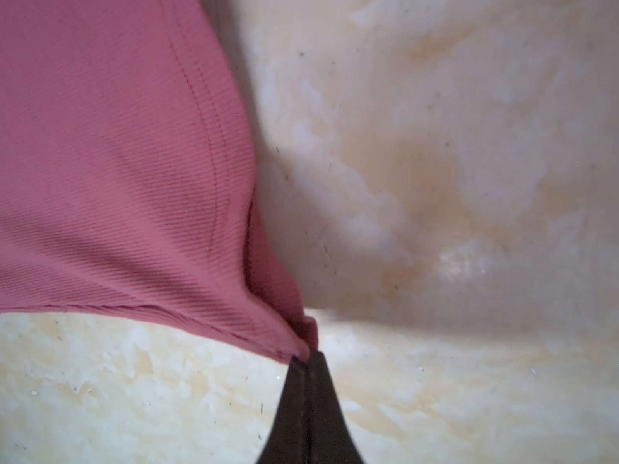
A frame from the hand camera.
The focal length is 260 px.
From the lens, the spot at pixel 522,347 is about 10 centimeters away.
The camera's distance to the spot at pixel 502,243 comes out to 9 centimeters.
Between the spot at pixel 578,168 and the spot at pixel 583,405, the one closer to the camera is the spot at pixel 578,168.
The z-distance from the camera to the spot at pixel 116,35 is 9 centimeters.
From where the picture was taken, the spot at pixel 264,147 is about 10 centimeters away.
